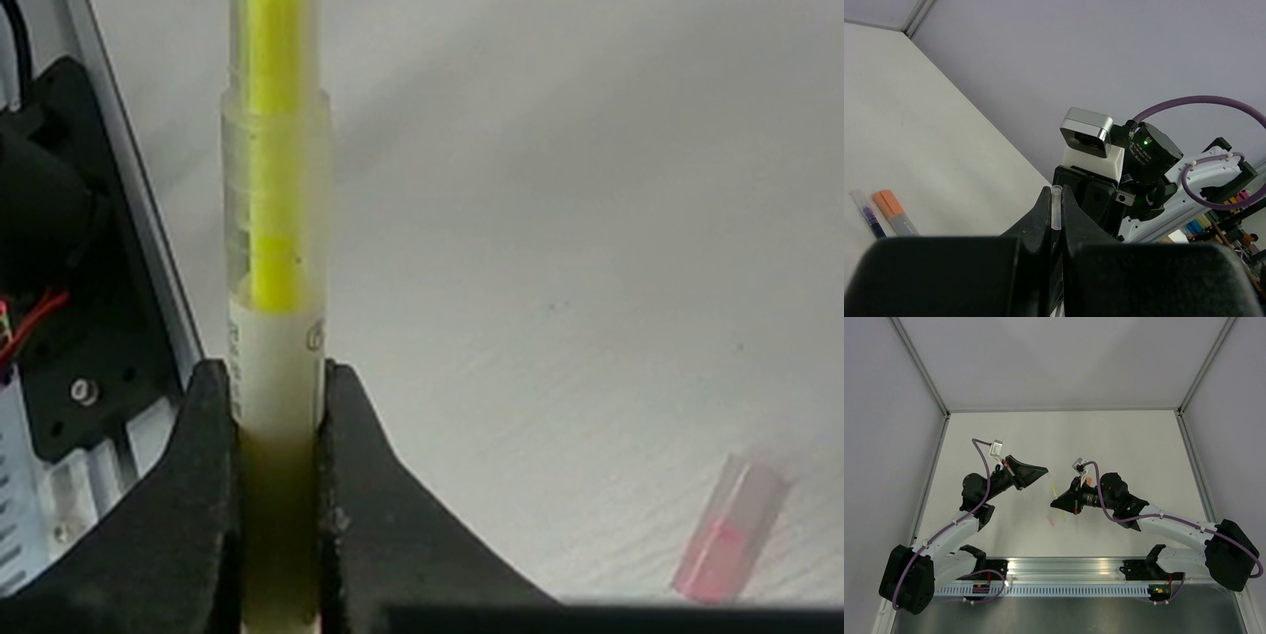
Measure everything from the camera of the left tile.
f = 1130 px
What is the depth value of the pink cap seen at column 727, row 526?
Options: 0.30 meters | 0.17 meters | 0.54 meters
0.30 meters
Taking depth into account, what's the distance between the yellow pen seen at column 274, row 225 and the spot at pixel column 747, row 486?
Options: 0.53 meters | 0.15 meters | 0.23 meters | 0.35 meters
0.23 meters
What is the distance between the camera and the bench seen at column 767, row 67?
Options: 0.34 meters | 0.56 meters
0.34 meters
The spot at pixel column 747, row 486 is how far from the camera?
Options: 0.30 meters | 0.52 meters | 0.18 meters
0.30 meters
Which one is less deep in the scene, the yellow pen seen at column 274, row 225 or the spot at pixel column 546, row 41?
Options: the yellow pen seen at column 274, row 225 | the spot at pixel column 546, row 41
the yellow pen seen at column 274, row 225
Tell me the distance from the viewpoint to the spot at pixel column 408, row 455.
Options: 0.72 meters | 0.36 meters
0.36 meters
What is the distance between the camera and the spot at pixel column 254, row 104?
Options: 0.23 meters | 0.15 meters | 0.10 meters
0.10 meters
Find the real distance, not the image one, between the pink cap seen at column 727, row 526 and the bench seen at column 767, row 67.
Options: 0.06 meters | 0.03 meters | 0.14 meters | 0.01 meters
0.14 meters
